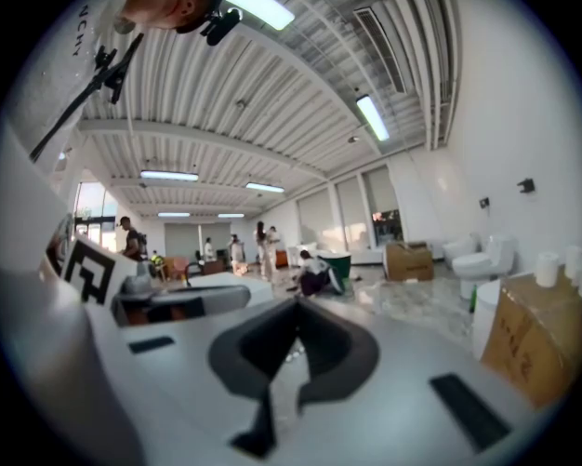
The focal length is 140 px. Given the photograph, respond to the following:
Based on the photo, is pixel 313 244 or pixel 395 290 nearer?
pixel 395 290

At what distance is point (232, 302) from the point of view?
0.138 m

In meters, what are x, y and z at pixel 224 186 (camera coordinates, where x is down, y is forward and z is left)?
(-1.372, 3.836, 1.984)

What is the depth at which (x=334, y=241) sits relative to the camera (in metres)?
4.328

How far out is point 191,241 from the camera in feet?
19.346

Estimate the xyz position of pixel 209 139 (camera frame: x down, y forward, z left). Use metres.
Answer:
(-1.538, 1.894, 1.372)

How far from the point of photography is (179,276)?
4.733 metres

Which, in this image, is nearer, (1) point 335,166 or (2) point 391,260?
(2) point 391,260

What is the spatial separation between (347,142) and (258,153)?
1948mm

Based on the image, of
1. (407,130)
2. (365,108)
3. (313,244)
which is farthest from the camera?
(313,244)

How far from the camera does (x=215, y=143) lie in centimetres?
198.6

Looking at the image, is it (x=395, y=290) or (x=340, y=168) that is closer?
(x=395, y=290)

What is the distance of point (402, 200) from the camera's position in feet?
9.022

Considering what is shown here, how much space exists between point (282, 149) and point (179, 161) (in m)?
2.295

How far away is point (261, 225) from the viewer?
131.50 inches

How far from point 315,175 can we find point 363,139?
5.131 ft

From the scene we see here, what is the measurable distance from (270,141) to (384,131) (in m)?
2.142

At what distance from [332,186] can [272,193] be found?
86.57 inches

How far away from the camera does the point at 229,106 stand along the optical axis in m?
1.508

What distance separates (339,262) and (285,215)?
3.547m

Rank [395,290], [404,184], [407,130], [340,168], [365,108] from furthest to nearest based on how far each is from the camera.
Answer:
[340,168], [404,184], [407,130], [395,290], [365,108]

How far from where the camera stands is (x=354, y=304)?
5.438ft

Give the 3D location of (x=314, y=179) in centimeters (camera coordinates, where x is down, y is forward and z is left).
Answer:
(-177.5, 444.7, -78.6)
